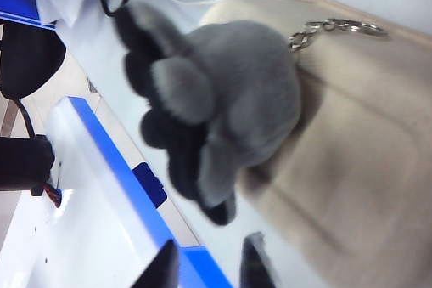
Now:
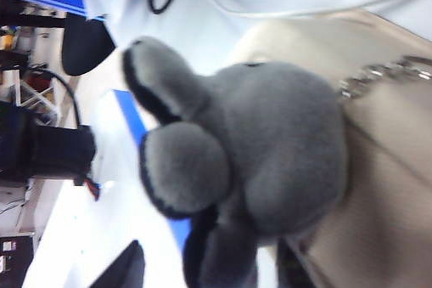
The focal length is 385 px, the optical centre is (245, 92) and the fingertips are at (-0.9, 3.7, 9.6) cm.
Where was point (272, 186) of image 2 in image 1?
[247, 108]
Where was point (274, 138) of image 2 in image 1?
[245, 71]
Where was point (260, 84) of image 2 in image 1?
[231, 33]
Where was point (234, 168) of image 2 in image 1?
[218, 95]
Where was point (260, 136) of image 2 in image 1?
[235, 70]
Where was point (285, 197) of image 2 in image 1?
[257, 116]
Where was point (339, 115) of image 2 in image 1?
[291, 59]
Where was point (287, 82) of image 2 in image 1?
[251, 32]
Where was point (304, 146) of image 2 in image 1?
[268, 77]
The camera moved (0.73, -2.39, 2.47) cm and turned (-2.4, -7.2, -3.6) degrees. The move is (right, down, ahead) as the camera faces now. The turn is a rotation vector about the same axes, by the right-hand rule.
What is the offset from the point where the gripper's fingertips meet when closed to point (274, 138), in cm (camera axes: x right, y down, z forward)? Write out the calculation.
Match in image 1: (245, 71)
Lens distortion: small
Corrected for the turn = (245, 71) rotated by (2.4, 7.2, 3.6) degrees = (296, 56)
Parallax in y = 56 - 138 = -82 px
Pixels from centre = 56 - 92 = -36 px
Depth = (focal length · move down - pixels from centre · move ahead) / parallax = (385 · (-2.39) - (-36) · 2.47) / (-82) = (-920.15 - (-88.92)) / (-82) = -831.23 / (-82) = 10.1 cm
Right of the camera = (x - centre x) · depth / focal length = (274 - 245) · 10.1 / 385 = 0.8 cm
Down from the camera = (y - centre y) · depth / focal length = (138 - 92) · 10.1 / 385 = 1.2 cm
Offset = (right, down, depth) - fingertips = (0.8, 1.2, 10.1) - (-0.9, 3.7, 9.6) = (1.7, -2.5, 0.5) cm
Between the fingers? no
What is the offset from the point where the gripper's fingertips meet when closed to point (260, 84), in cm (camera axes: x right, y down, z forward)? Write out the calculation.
Match in image 1: (231, 33)
Lens distortion: small
Corrected for the turn = (231, 33) rotated by (2.4, 7.2, 3.6) degrees = (284, 17)
Parallax in y = 17 - 84 = -67 px
Pixels from centre = 17 - 92 = -75 px
Depth = (focal length · move down - pixels from centre · move ahead) / parallax = (385 · (-2.39) - (-75) · 2.47) / (-67) = (-920.15 - (-185.25)) / (-67) = -734.9 / (-67) = 11.0 cm
Right of the camera = (x - centre x) · depth / focal length = (260 - 245) · 11.0 / 385 = 0.4 cm
Down from the camera = (y - centre y) · depth / focal length = (84 - 92) · 11.0 / 385 = -0.2 cm
Offset = (right, down, depth) - fingertips = (0.4, -0.2, 11.0) - (-0.9, 3.7, 9.6) = (1.3, -3.9, 1.4) cm
Between the fingers? no
